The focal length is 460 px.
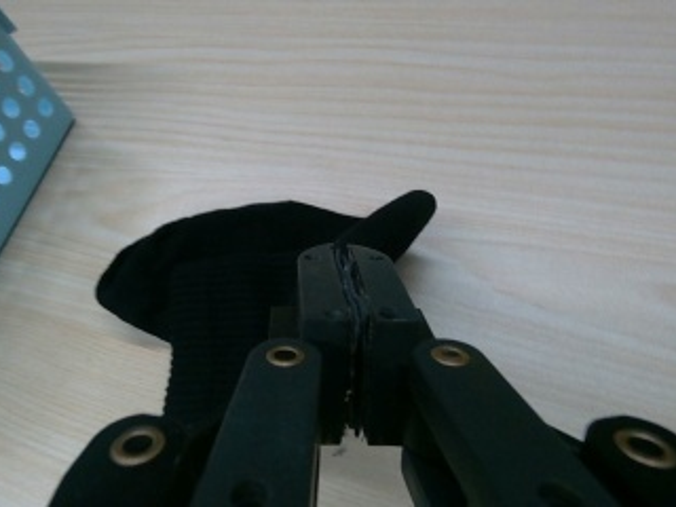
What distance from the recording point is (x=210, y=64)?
0.870 feet

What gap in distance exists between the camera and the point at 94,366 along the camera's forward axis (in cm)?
19.0

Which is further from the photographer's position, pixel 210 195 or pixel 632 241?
pixel 210 195

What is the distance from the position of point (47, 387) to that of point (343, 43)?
9.00 inches

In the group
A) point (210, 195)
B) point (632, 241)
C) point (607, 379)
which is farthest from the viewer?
point (210, 195)

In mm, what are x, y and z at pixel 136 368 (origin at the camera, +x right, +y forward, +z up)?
(-85, 187, -49)

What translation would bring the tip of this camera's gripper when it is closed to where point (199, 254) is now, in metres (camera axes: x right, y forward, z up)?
(-0.058, 0.079, 0.006)

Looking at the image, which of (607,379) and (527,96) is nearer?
(607,379)

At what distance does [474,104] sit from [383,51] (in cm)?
6.1

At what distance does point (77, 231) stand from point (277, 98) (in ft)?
0.413

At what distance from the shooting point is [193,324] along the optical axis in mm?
178

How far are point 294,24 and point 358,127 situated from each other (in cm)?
9.2

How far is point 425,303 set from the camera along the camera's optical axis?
185 mm

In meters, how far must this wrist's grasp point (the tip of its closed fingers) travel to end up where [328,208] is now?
0.102

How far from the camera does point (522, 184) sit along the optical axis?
204 mm

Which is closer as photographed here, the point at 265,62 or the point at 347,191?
the point at 347,191

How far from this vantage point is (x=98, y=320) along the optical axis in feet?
0.655

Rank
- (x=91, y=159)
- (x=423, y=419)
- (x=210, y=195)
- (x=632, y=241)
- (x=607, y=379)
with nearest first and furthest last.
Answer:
1. (x=423, y=419)
2. (x=607, y=379)
3. (x=632, y=241)
4. (x=210, y=195)
5. (x=91, y=159)

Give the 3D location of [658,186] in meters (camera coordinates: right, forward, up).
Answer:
(0.128, 0.196, 0.027)

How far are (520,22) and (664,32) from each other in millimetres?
64

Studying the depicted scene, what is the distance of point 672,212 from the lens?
0.623 feet

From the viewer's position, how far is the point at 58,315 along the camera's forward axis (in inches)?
7.98

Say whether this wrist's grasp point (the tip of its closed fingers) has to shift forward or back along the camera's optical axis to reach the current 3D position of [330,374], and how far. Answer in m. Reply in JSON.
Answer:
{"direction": "back", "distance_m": 0.030}

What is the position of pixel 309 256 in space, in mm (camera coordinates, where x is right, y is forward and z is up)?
(-8, 117, -1)

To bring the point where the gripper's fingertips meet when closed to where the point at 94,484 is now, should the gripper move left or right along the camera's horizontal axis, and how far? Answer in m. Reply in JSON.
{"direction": "left", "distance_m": 0.026}

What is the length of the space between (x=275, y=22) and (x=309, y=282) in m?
0.234

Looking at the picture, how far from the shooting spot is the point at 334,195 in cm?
21.3
